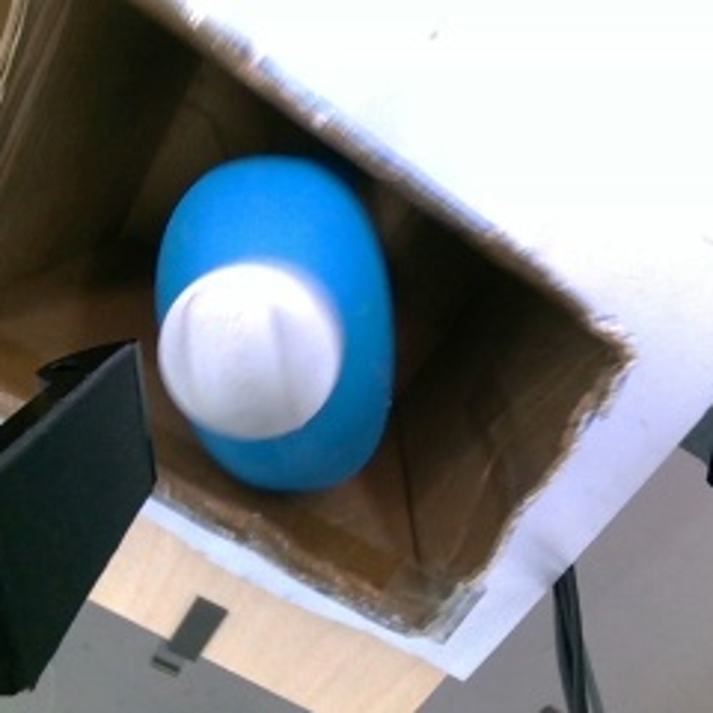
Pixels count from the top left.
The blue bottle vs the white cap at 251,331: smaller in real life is the white cap.
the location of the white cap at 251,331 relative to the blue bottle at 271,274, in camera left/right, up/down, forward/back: 0.3 cm left, 1.0 cm down and 0.1 cm back
